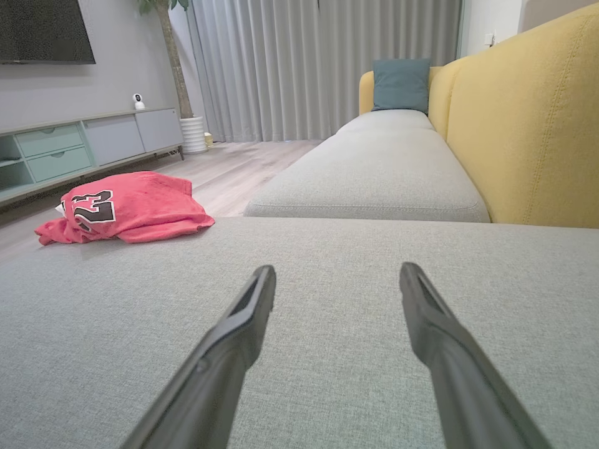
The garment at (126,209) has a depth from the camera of 47.7 centimeters.
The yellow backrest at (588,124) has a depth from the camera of 42.2 centimeters.
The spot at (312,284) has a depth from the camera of 30.4 centimeters.
